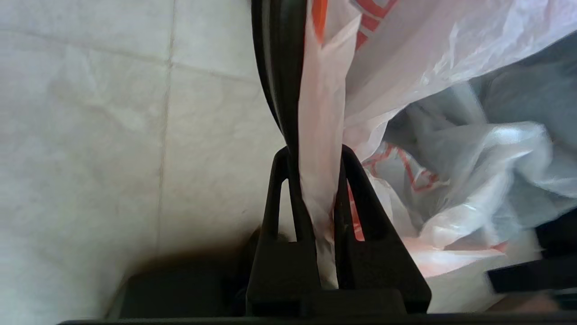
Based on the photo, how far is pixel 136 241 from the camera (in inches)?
21.75

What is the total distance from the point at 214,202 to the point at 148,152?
146 millimetres

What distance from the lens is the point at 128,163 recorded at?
44.2 cm

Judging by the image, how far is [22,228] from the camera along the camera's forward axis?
0.486 m

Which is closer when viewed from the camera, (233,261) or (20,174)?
(20,174)

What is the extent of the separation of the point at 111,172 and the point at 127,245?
0.179 meters

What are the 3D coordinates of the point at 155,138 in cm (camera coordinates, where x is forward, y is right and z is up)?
(42.4, -19.1, 4.2)

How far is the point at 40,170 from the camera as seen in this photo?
16.72 inches

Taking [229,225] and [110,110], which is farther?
[229,225]

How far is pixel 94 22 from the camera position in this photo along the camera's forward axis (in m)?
0.321

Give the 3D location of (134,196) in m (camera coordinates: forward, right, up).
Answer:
(0.484, -0.253, -0.049)

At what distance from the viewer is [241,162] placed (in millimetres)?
478

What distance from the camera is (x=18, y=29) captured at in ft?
1.035

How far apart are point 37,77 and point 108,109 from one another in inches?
3.09

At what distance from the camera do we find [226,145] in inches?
17.78

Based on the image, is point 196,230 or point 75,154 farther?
point 196,230

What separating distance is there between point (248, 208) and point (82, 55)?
1.115ft
